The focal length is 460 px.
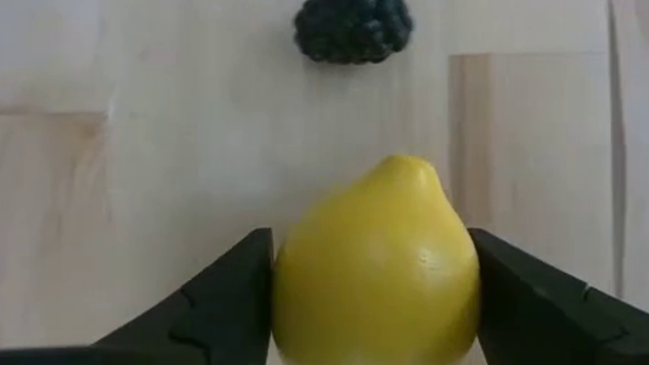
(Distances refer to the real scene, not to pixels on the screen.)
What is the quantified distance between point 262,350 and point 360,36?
7.0 cm

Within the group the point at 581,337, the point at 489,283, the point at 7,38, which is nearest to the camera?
the point at 581,337

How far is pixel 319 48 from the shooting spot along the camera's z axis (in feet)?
0.356

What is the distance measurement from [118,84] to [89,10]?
21mm

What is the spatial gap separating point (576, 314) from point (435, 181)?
0.036m

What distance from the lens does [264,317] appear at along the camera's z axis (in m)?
0.090

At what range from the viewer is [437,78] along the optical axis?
0.120 metres

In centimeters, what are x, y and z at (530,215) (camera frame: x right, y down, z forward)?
(5.5, 0.9, 12.1)

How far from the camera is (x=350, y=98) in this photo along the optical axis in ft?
0.395

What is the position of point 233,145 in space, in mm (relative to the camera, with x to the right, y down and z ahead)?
(-24, -10, 120)

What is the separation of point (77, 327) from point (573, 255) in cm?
13.2

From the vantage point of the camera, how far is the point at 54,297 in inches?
4.77

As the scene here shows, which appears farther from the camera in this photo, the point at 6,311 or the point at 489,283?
the point at 6,311

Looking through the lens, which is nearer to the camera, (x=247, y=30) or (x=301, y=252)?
(x=301, y=252)

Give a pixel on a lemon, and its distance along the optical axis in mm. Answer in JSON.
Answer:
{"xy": [377, 289], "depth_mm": 82}

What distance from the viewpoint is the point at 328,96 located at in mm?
120

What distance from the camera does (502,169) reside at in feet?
0.397

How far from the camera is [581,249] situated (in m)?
0.122
